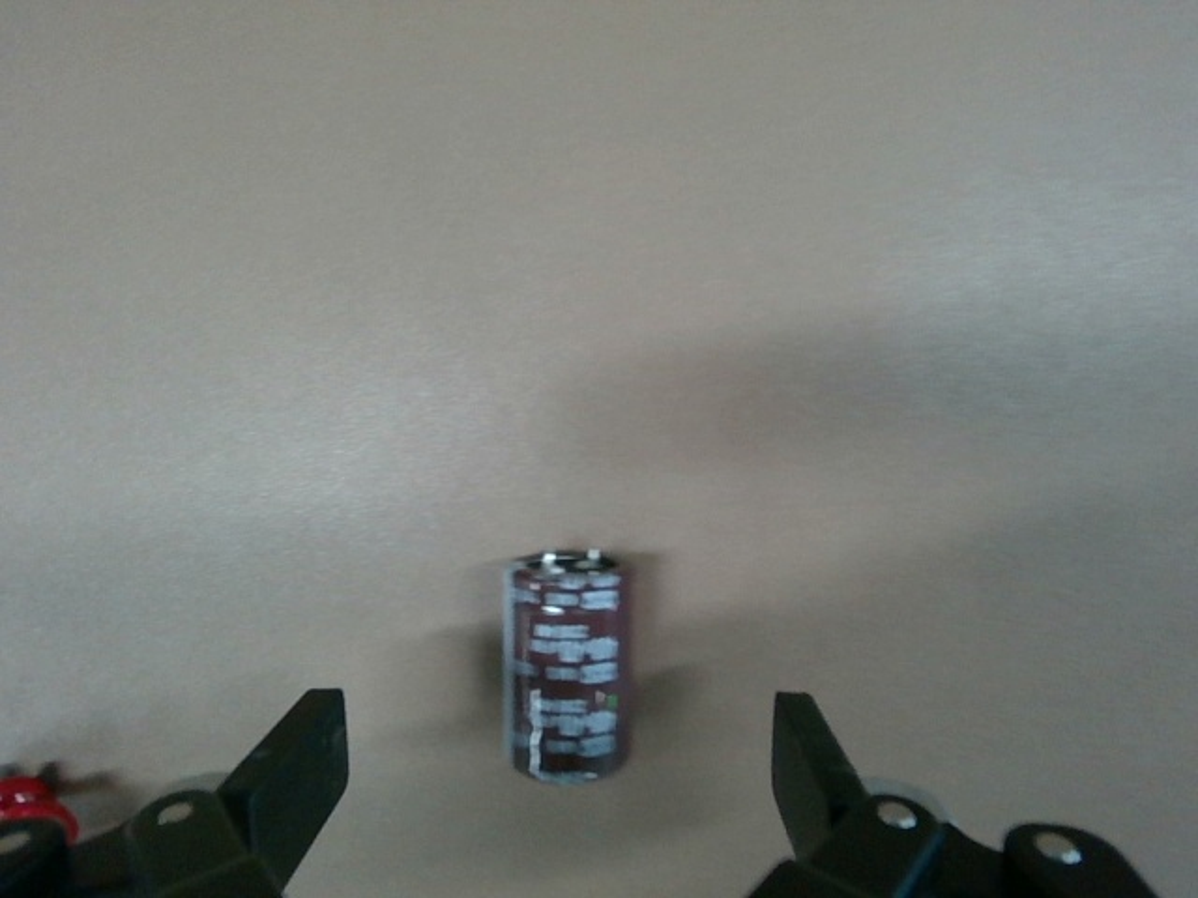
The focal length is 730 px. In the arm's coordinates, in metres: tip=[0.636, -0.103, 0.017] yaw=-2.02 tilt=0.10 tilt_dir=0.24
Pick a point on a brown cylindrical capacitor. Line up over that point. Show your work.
Brown cylindrical capacitor: pixel (568, 674)
Going straight down, the gripper lands at: (559, 731)
Gap right in the image: about 0.003 m
Gap up in the image: about 0.016 m
Image right, in the arm's axes = (cos(yaw), sin(yaw)) = (cos(-2.02), sin(-2.02)) = (-0.434, -0.901)
Image up, in the arm's axes = (-sin(yaw), cos(yaw)) = (0.901, -0.434)
Move = gap right * image right + gap up * image up = 0.003 * (-0.434, -0.901) + 0.016 * (0.901, -0.434) = (0.013, -0.010) m
New position = tip + move = (0.636, -0.103) + (0.013, -0.010) = (0.649, -0.113) m
Length of the move = sqrt(0.013^2 + (-0.010)^2) = 0.016 m
Lined up before moving (within 0.02 m)? 0.016 < 0.02, so yes
